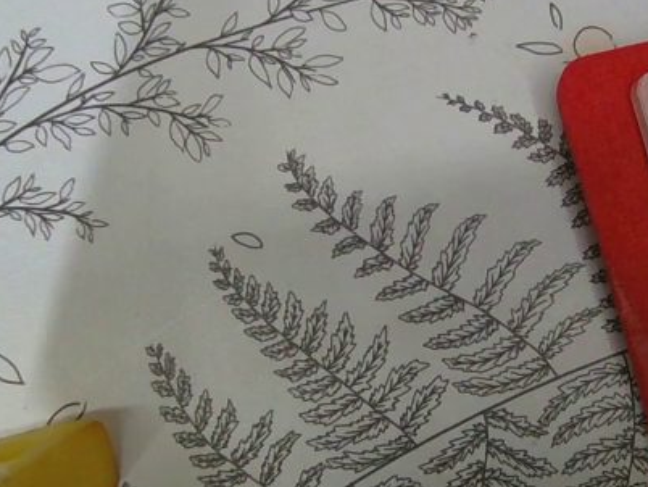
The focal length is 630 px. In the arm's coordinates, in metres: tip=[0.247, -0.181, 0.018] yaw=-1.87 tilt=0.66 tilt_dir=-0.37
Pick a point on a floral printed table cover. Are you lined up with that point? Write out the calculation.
Floral printed table cover: pixel (237, 195)
Where the gripper would land, going straight down: (423, 442)
Offset right in the picture ≈ -0.030 m
Offset up in the picture ≈ 0.040 m
Picture right, in the arm's axes = (cos(yaw), sin(yaw)) = (cos(-1.87), sin(-1.87)) = (-0.295, -0.956)
Picture up, in the arm's axes = (-sin(yaw), cos(yaw)) = (0.956, -0.295)
Move = offset right * picture right + offset up * picture up = -0.030 * (-0.295, -0.956) + 0.040 * (0.956, -0.295) = (0.047, 0.017) m
New position = tip + move = (0.247, -0.181) + (0.047, 0.017) = (0.294, -0.164) m
Length of the move = sqrt(0.047^2 + 0.017^2) = 0.050 m
Lined up (within 0.02 m)? 0.050 >= 0.02, so no
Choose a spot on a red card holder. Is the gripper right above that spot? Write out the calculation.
Red card holder: pixel (595, 91)
Where the gripper would land, going straight down: (423, 442)
Offset right in the picture ≈ 0.029 m
Offset up in the picture ≈ 0.055 m
Picture right, in the arm's axes = (cos(yaw), sin(yaw)) = (cos(-1.87), sin(-1.87)) = (-0.295, -0.956)
Picture up, in the arm's axes = (-sin(yaw), cos(yaw)) = (0.956, -0.295)
Move = offset right * picture right + offset up * picture up = 0.029 * (-0.295, -0.956) + 0.055 * (0.956, -0.295) = (0.044, -0.044) m
New position = tip + move = (0.247, -0.181) + (0.044, -0.044) = (0.291, -0.225) m
Length of the move = sqrt(0.044^2 + (-0.044)^2) = 0.062 m
Lined up (within 0.02 m)? 0.062 >= 0.02, so no
